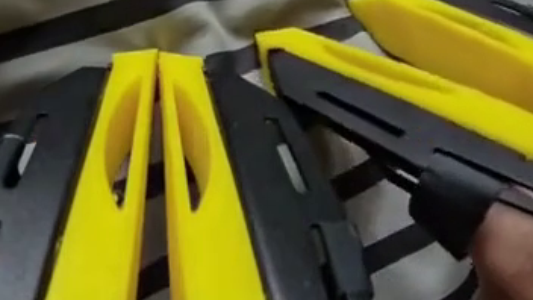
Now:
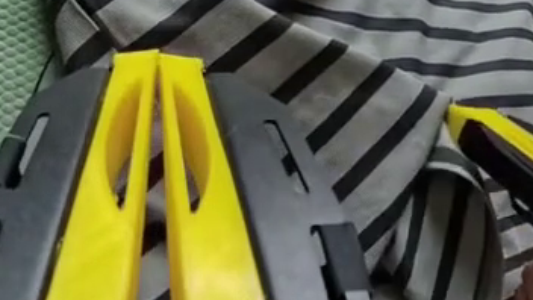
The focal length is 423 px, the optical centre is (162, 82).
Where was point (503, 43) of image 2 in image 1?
out of view
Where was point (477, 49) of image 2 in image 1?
out of view
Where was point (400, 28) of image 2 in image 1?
out of view
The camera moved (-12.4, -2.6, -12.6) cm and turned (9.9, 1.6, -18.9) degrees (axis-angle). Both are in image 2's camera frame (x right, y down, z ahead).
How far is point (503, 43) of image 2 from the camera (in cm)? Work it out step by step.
Same point in image 1: out of view, so can't triangulate
Depth by eye ≈ 39.0 cm
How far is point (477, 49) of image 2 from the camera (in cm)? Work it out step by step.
Same point in image 1: out of view, so can't triangulate
Depth by eye ≈ 39.3 cm
